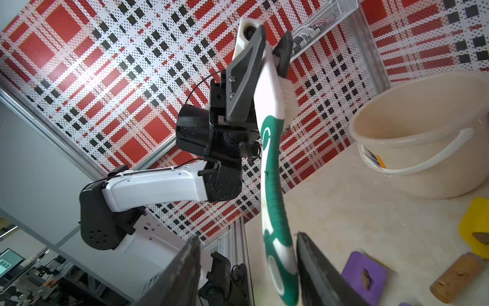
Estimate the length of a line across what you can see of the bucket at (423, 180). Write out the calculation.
Physical span ≈ 24.2 cm
Edges: (419, 79), (419, 196)
Span in pixels = 196 − 79 = 117 px
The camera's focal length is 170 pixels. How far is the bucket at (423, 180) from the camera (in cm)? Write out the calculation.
Depth = focal length × physical span / span in pixels = 170 × 24.2 / 117 = 35.2 cm
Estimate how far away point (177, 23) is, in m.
0.52
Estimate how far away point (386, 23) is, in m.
0.52
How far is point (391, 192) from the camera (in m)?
0.43
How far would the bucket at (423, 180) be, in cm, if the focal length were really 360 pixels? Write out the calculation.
Depth = focal length × physical span / span in pixels = 360 × 24.2 / 117 = 74.5 cm
